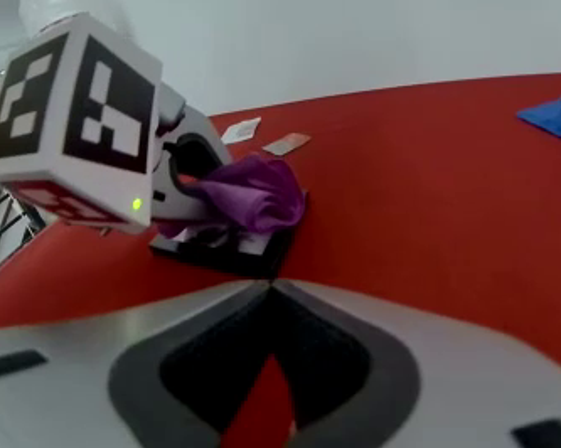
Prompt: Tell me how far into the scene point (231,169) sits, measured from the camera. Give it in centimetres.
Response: about 21.1 centimetres

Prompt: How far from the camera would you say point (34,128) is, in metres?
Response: about 0.064 metres

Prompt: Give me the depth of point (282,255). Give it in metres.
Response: about 0.234 metres

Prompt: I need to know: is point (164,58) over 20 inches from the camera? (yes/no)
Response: yes

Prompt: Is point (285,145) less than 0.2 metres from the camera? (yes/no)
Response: no

